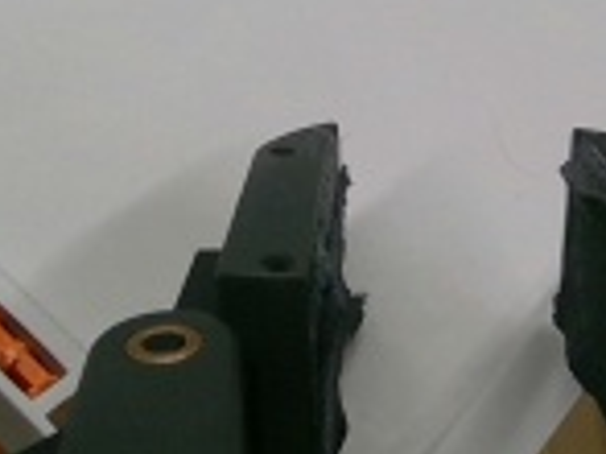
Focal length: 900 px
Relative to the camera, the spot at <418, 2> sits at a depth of 15.1 centimetres.
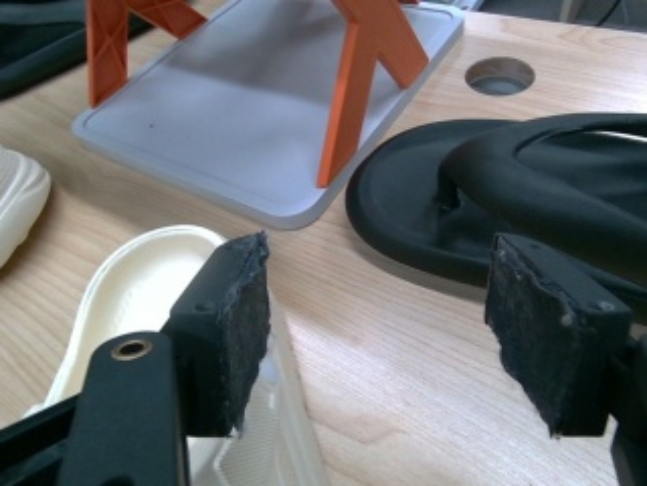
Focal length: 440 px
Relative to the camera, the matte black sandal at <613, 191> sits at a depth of 22.0 centimetres.
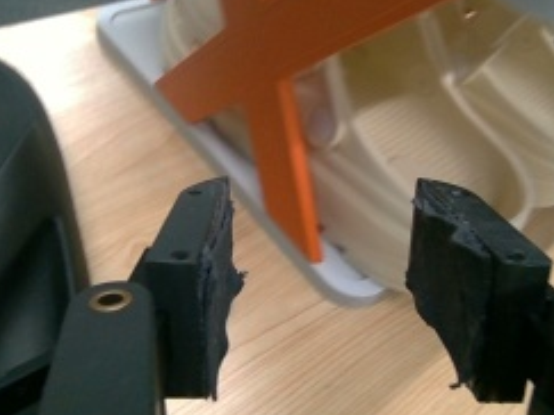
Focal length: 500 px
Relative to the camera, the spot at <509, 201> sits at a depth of 23.5 centimetres.
